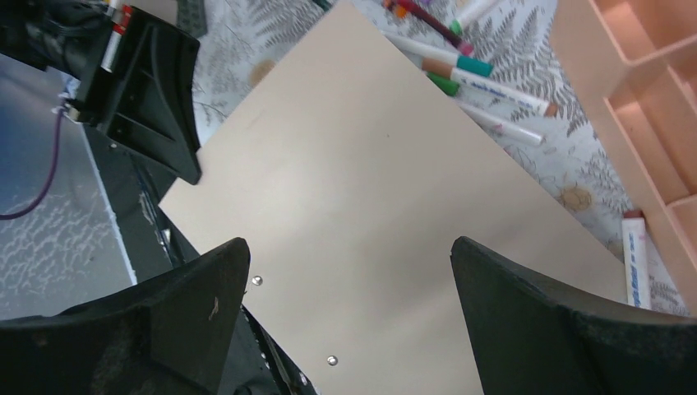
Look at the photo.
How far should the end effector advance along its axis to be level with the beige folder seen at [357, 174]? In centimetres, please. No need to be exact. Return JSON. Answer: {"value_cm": 11}
